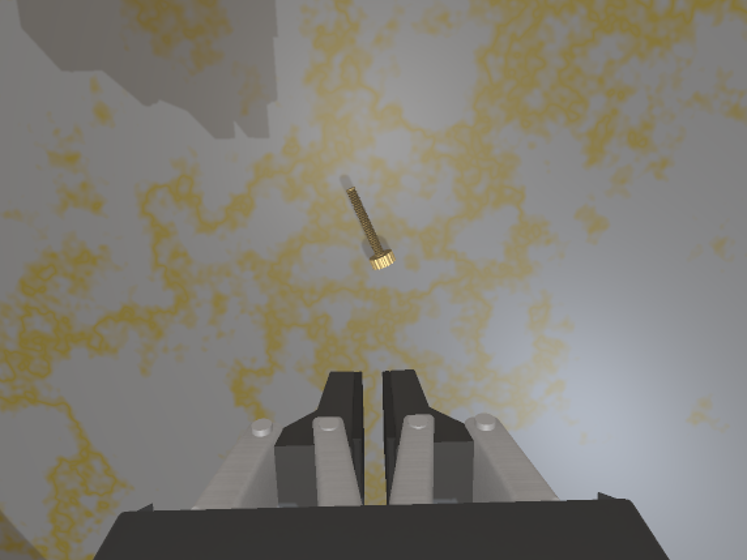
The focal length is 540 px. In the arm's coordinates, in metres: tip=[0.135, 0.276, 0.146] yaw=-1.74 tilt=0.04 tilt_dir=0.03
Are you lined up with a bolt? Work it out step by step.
Bolt: at (371, 234)
Where the gripper would land: (371, 280)
Gap right in the image ≈ 0.001 m
Gap up in the image ≈ 0.024 m
Image right, in the arm's axes = (cos(yaw), sin(yaw)) = (cos(-1.74), sin(-1.74)) = (-0.168, -0.986)
Image up, in the arm's axes = (-sin(yaw), cos(yaw)) = (0.986, -0.168)
Move = gap right × image right + gap up × image up = 0.001 × (-0.168, -0.986) + 0.024 × (0.986, -0.168) = (0.023, -0.005) m
New position = tip + move = (0.135, 0.276) + (0.023, -0.005) = (0.158, 0.271) m
Distance to move = √(0.023² + (-0.005)²) = 0.024 m
Lined up (within 0.02 m)? 0.024 ≥ 0.02, so no
